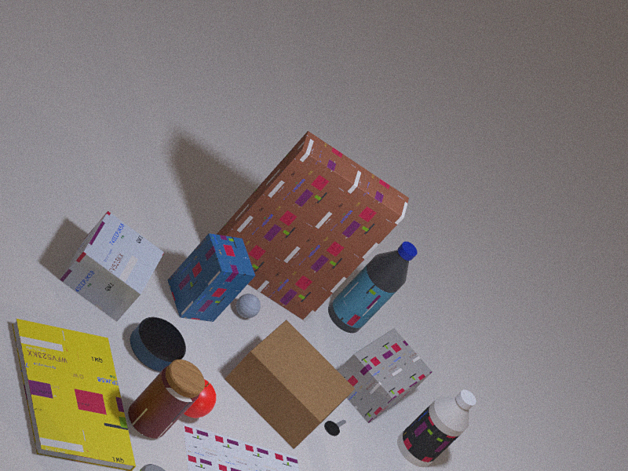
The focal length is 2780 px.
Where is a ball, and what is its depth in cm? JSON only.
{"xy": [248, 305], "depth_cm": 446.0}
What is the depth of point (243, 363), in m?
4.336
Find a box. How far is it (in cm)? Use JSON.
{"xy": [383, 374], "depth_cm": 448.2}
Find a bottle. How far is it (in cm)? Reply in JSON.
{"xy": [371, 288], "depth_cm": 455.0}
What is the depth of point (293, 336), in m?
4.402
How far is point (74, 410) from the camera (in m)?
4.108
